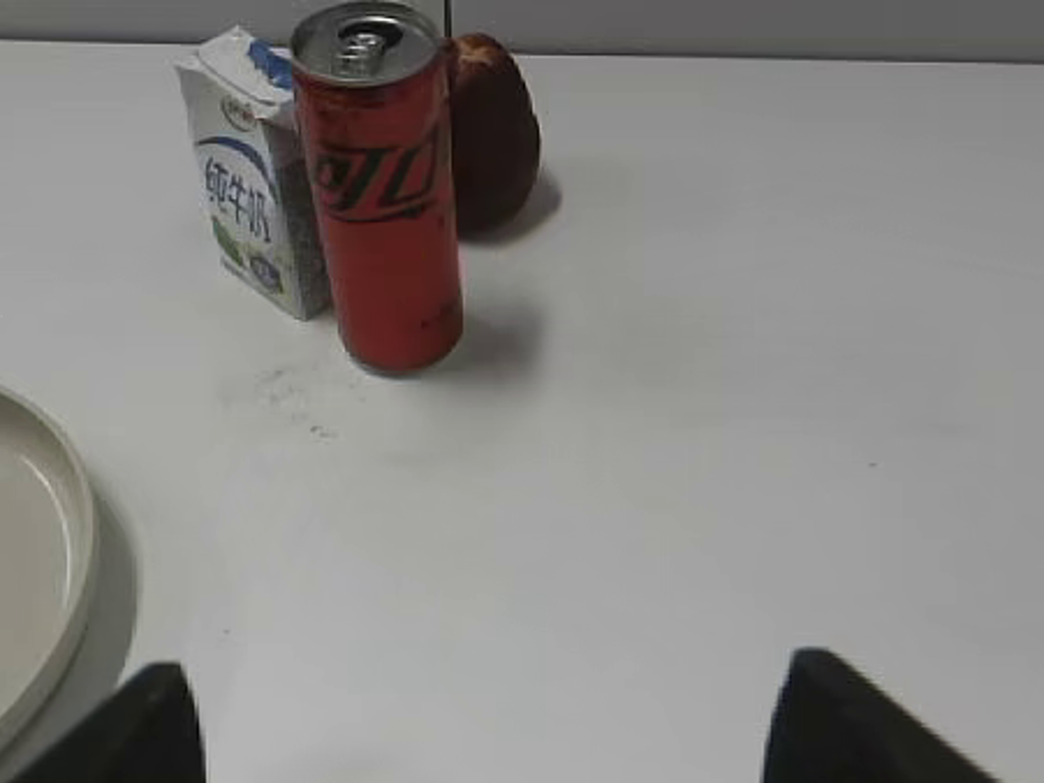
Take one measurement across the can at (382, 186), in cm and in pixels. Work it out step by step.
Real span ≈ 5.2 cm
Edge pixels: (315, 192), (451, 180)
Span in pixels = sqrt((451 - 315)^2 + (192 - 180)^2) = 137 px
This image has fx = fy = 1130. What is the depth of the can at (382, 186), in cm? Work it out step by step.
Distance from the camera = focal length * real span / span in pixels = 1130 * 5.2 / 137 = 42.9 cm
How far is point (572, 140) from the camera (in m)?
0.594
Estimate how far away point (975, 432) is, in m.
0.461
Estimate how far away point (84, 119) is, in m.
0.625
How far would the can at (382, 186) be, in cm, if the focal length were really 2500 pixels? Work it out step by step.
Distance from the camera = focal length * real span / span in pixels = 2500 * 5.2 / 137 = 94.9 cm
